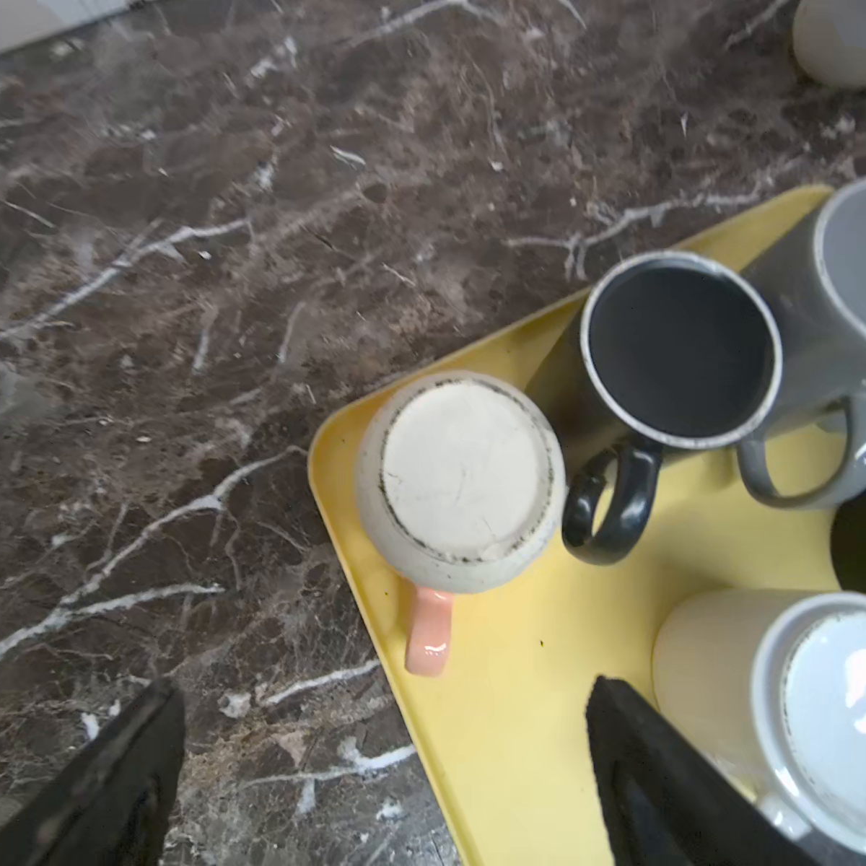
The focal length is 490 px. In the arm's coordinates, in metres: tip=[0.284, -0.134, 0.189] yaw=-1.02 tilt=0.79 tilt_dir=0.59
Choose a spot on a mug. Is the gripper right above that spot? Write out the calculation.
Mug: pixel (460, 461)
Spot straight below the gripper: (398, 648)
Gap right in the image ≈ 0.027 m
Gap up in the image ≈ 0.068 m
Image right, in the arm's axes = (cos(yaw), sin(yaw)) = (cos(-1.02), sin(-1.02)) = (0.523, -0.852)
Image up, in the arm's axes = (-sin(yaw), cos(yaw)) = (0.852, 0.523)
Move = gap right × image right + gap up × image up = 0.027 × (0.523, -0.852) + 0.068 × (0.852, 0.523) = (0.072, 0.013) m
New position = tip + move = (0.284, -0.134) + (0.072, 0.013) = (0.356, -0.121) m
Length of the move = √(0.072² + 0.013²) = 0.073 m
Lined up (within 0.02 m)? 0.073 ≥ 0.02, so no
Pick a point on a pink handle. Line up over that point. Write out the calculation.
Pink handle: pixel (430, 633)
Spot straight below the gripper: (398, 648)
Gap right in the image ≈ 0.015 m
Gap up in the image ≈ 0.009 m
Image right, in the arm's axes = (cos(yaw), sin(yaw)) = (cos(-1.02), sin(-1.02)) = (0.523, -0.852)
Image up, in the arm's axes = (-sin(yaw), cos(yaw)) = (0.852, 0.523)
Move = gap right × image right + gap up × image up = 0.015 × (0.523, -0.852) + 0.009 × (0.852, 0.523) = (0.016, -0.008) m
New position = tip + move = (0.284, -0.134) + (0.016, -0.008) = (0.300, -0.142) m
Length of the move = √(0.016² + (-0.008)²) = 0.018 m
Lined up to begin with (within 0.02 m)? 0.018 < 0.02, so yes
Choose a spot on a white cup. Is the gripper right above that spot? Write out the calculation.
White cup: pixel (820, 696)
Spot straight below the gripper: (398, 648)
Gap right in the image ≈ 0.154 m
Gap up in the image ≈ -0.011 m
Image right, in the arm's axes = (cos(yaw), sin(yaw)) = (cos(-1.02), sin(-1.02)) = (0.523, -0.852)
Image up, in the arm's axes = (-sin(yaw), cos(yaw)) = (0.852, 0.523)
Move = gap right × image right + gap up × image up = 0.154 × (0.523, -0.852) + (-0.011) × (0.852, 0.523) = (0.071, -0.137) m
New position = tip + move = (0.284, -0.134) + (0.071, -0.137) = (0.355, -0.271) m
Length of the move = √(0.071² + (-0.137)²) = 0.154 m
Lined up (within 0.02 m)? 0.154 ≥ 0.02, so no
